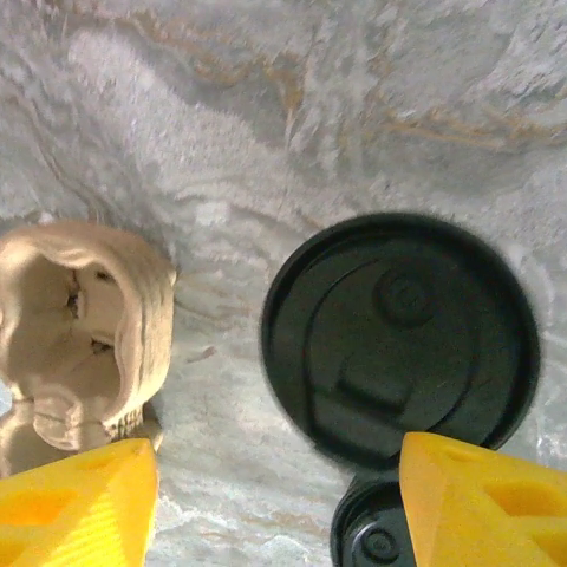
Of the brown pulp cup carrier at pixel (78, 294) and the lid at pixel (398, 330), is the lid at pixel (398, 330) the one that isn't nearer the camera? Format: JSON

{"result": "no"}

If the camera were level and pointing due north, would the brown pulp cup carrier at pixel (78, 294) be toward the west or east? Format: JSON

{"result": "west"}

If this photo were cut into a left photo and a right photo, which one, left or right, would the brown pulp cup carrier at pixel (78, 294) mostly be missing from? Format: JSON

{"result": "right"}

If the only one of the brown pulp cup carrier at pixel (78, 294) and the lid at pixel (398, 330) left unmoved is the one nearest the lens, is the brown pulp cup carrier at pixel (78, 294) left unmoved? Format: JSON

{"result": "no"}

